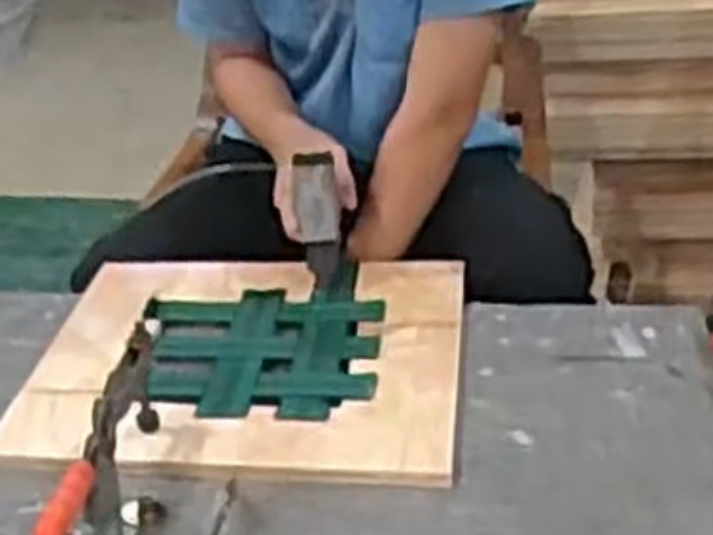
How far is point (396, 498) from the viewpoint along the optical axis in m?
1.065

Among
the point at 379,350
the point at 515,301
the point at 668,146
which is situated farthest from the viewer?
the point at 668,146

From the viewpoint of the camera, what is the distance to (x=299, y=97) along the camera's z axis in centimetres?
165.9

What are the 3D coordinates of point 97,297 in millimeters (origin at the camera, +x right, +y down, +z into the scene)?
(-278, 32, 1434)

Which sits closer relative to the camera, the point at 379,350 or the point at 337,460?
the point at 337,460

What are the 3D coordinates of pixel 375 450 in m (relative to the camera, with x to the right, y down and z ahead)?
(0.015, 0.152, 1.117)

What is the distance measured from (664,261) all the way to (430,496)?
1.222 m

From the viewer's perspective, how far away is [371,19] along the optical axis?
1.524 m

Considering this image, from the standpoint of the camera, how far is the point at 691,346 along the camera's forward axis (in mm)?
1278

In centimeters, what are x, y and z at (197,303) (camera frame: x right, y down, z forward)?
(-16.5, 3.7, 139.3)

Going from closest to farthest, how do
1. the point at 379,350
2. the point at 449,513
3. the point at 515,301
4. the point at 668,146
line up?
the point at 449,513 → the point at 379,350 → the point at 515,301 → the point at 668,146

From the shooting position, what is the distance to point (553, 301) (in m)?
1.425

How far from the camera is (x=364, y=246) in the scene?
4.927 feet

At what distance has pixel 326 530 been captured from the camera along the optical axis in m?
1.033

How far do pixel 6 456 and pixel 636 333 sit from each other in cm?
60.0

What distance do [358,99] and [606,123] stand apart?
69.5cm

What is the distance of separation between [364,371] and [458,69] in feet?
1.282

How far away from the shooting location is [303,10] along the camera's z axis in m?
1.566

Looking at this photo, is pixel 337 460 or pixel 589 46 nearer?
pixel 337 460

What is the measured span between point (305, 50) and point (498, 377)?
53.5 centimetres

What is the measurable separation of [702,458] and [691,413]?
0.229 feet

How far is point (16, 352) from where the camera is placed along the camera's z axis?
4.429 feet

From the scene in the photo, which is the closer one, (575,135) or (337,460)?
(337,460)
